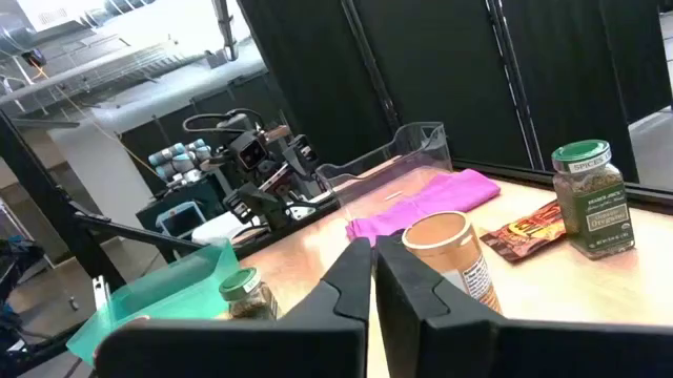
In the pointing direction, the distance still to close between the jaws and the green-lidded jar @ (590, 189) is 19.1 centimeters.
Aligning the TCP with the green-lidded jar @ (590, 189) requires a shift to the right.
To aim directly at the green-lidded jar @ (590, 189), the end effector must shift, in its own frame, down.
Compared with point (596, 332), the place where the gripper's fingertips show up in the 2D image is higher.
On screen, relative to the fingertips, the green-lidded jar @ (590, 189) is higher.
